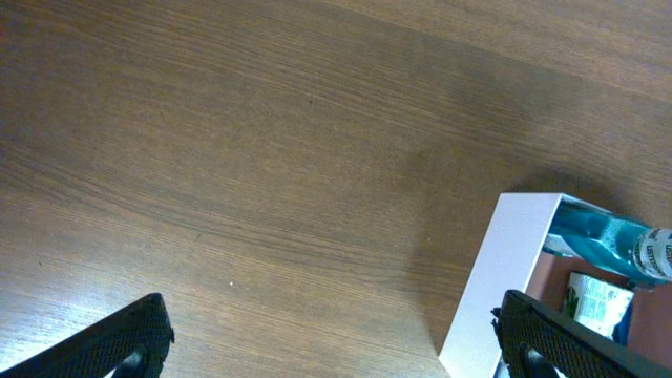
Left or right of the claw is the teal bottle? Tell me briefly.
Right!
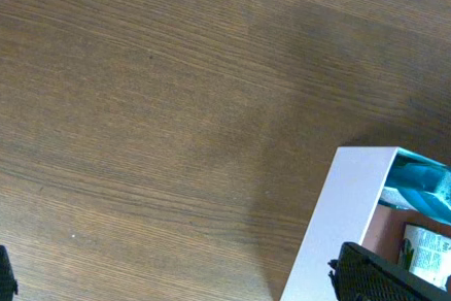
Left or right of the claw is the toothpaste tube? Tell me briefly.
Right!
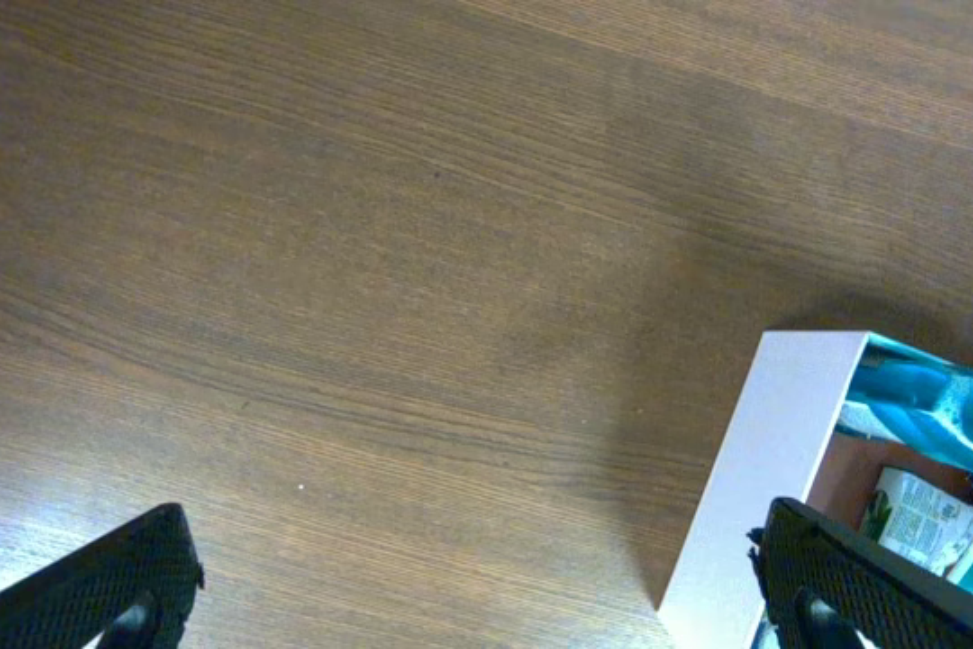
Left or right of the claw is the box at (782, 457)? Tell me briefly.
Right!
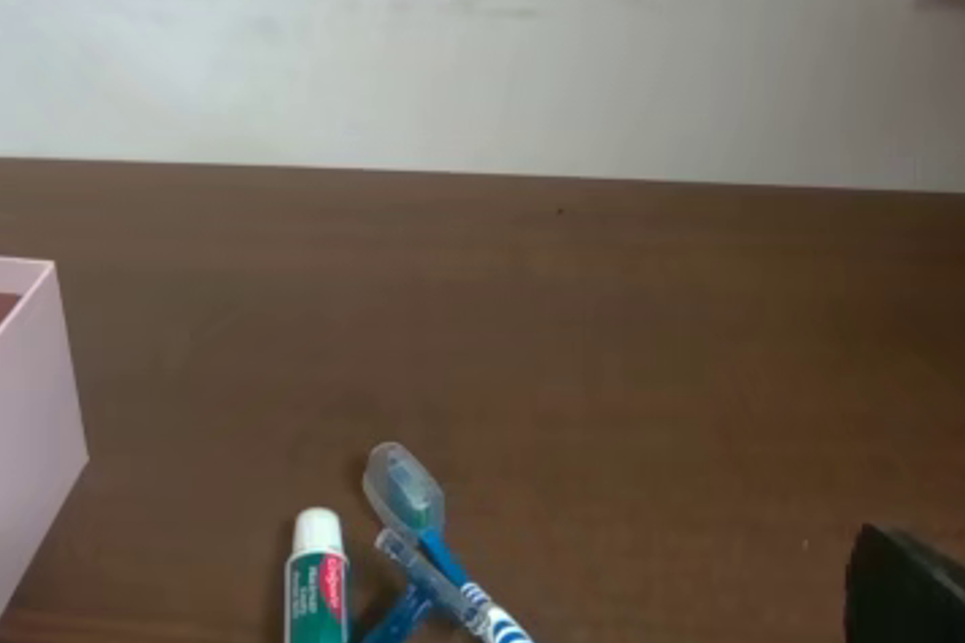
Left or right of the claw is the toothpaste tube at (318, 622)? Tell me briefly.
Left!
